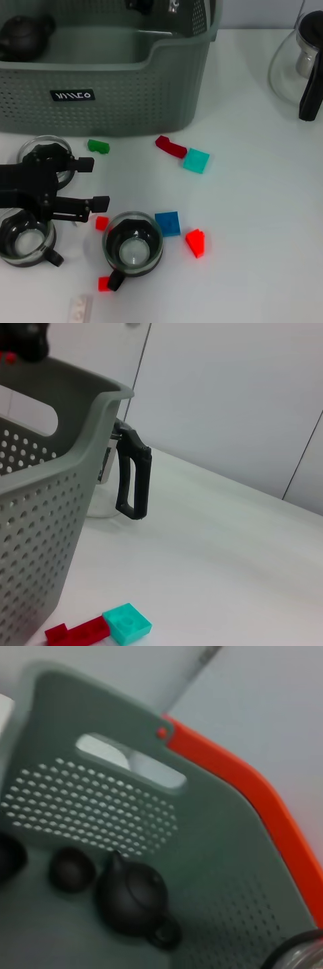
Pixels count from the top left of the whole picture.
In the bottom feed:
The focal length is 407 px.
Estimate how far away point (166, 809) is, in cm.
39.1
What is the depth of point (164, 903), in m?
0.409
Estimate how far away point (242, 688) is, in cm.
52.2
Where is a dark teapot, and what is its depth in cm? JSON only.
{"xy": [132, 902], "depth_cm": 38.8}
